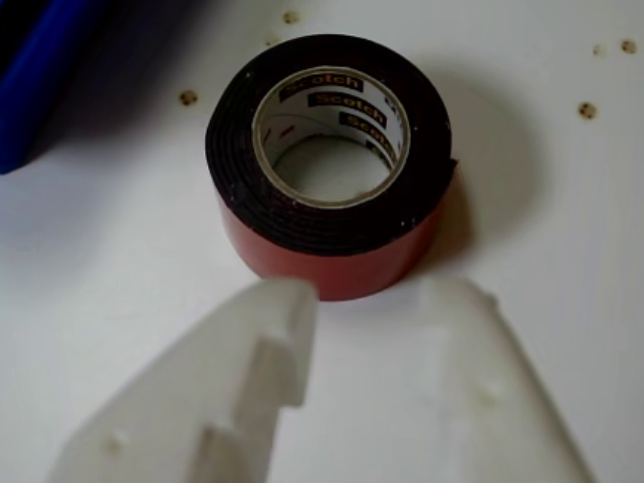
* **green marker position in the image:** green marker not visible
